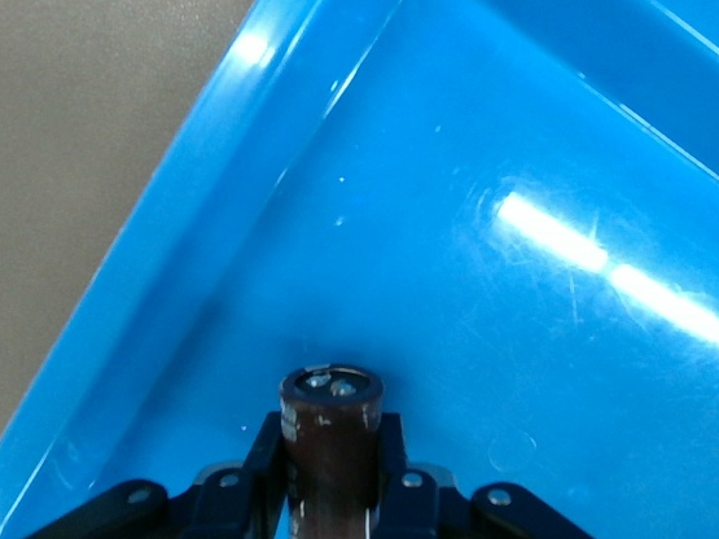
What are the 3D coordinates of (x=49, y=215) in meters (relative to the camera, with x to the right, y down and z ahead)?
(-0.097, -0.017, 0.158)

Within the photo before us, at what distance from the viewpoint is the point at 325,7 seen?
0.387 feet

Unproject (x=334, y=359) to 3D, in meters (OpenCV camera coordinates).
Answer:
(-0.008, 0.028, 0.158)

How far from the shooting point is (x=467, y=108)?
14.3 centimetres

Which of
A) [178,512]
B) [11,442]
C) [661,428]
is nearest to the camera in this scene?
[178,512]

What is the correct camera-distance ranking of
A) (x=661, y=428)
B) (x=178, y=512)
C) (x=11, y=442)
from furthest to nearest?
(x=661, y=428) → (x=11, y=442) → (x=178, y=512)

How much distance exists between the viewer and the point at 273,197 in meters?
0.147

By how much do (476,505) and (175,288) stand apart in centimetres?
9.4

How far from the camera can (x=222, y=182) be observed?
126mm

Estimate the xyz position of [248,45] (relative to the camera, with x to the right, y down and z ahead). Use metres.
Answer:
(-0.026, -0.052, 0.116)

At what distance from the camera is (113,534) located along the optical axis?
3.89 inches

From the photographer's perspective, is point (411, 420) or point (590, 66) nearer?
point (590, 66)

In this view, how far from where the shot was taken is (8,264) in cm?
16.1

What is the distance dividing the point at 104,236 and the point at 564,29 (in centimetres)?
14.8

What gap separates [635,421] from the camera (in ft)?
0.523

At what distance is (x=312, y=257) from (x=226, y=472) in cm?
6.4

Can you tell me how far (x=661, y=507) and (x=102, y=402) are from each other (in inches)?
7.10

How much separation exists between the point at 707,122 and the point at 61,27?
0.606 ft

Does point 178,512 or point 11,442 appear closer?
point 178,512

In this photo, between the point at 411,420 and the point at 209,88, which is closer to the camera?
the point at 209,88

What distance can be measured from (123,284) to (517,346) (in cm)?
11.4

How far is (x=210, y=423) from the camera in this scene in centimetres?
16.4

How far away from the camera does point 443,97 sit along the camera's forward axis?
0.467 feet
